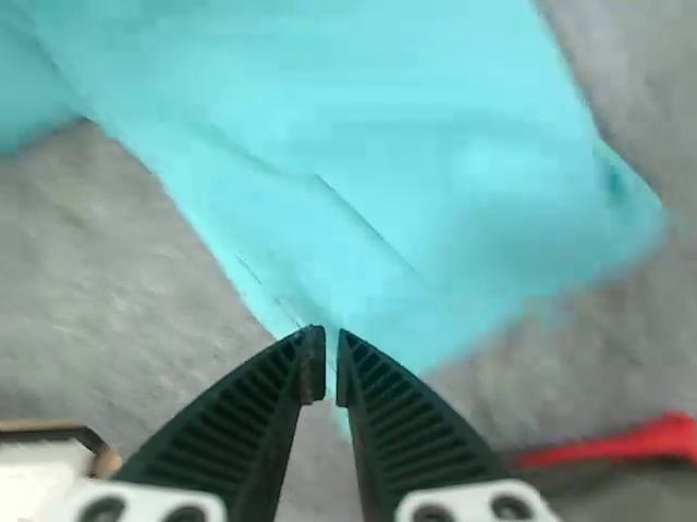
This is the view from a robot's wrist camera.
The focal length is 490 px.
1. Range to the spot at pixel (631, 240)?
Looks like 21.2 cm.
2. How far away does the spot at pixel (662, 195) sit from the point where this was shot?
20.5 cm, roughly.
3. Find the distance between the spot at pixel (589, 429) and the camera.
Roughly 25.3 cm.
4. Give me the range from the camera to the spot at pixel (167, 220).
The camera is 20.7 cm from the spot at pixel (167, 220).
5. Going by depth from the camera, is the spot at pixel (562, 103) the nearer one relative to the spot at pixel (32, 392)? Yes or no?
Yes
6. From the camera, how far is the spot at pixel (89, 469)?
Estimated at 25.6 cm.
